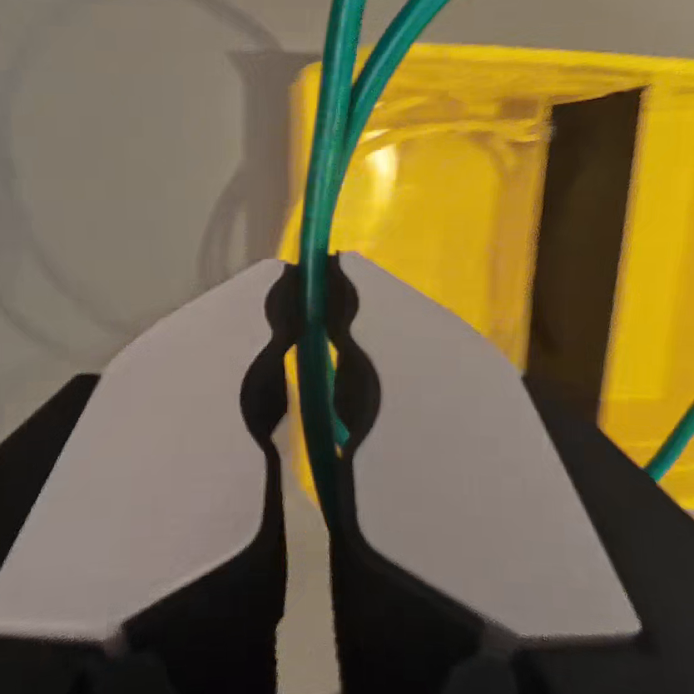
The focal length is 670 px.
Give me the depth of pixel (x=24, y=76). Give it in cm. 29.2 cm, roughly.
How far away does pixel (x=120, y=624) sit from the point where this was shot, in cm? Around 6.3 cm.
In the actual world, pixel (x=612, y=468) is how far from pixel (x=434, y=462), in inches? Best guess: 0.8 in.
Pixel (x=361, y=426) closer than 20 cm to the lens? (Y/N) Y
